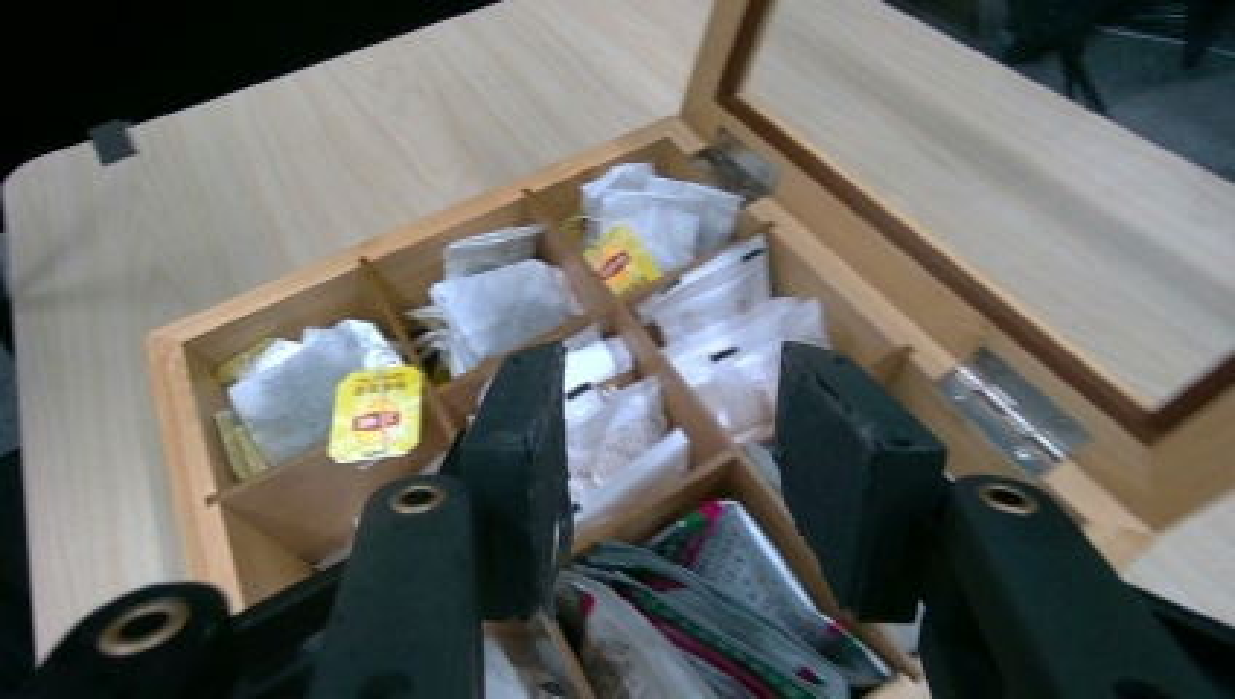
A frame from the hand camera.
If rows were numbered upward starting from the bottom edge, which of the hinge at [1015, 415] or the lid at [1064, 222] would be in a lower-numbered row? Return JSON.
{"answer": "the hinge"}
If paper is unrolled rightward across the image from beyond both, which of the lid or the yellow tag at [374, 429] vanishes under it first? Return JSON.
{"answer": "the yellow tag"}
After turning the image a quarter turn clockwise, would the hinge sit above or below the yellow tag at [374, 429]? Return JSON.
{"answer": "below"}
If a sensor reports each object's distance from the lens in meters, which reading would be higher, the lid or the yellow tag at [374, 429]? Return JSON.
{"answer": "the lid"}
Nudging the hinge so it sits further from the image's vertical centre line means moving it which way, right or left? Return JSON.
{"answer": "right"}
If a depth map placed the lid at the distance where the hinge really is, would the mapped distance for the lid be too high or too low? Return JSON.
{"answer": "too low"}
